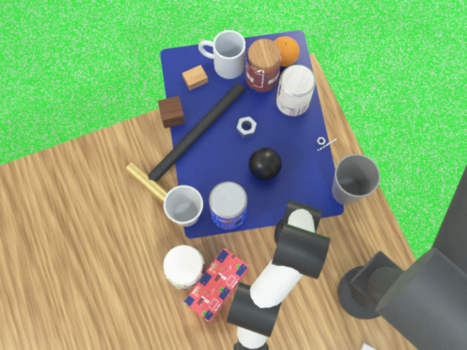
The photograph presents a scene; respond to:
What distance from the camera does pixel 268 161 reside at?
117.1 centimetres

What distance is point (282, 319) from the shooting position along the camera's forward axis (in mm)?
1147

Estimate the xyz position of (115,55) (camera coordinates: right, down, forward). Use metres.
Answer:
(-0.421, -0.427, 2.038)

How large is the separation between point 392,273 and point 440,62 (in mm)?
1480

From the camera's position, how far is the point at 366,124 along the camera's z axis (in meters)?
1.96

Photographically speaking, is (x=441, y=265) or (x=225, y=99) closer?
(x=441, y=265)

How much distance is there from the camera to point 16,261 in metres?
1.18

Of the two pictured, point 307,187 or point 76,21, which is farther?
point 76,21

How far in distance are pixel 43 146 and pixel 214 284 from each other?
1.09 m

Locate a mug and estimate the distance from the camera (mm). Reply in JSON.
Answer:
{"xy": [228, 49], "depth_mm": 1307}

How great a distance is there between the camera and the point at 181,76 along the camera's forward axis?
1305mm

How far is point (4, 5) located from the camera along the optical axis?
2.10 m

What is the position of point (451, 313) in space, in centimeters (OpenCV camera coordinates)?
(18.1, 11.5, 47.3)

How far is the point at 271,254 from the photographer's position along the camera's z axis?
46.68 inches

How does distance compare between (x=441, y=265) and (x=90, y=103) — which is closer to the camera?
(x=441, y=265)

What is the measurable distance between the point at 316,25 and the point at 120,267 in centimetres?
128.0

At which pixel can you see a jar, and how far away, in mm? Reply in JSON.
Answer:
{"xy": [263, 65], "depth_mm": 1186}

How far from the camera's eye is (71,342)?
113.2cm

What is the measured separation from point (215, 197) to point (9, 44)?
132.1 cm
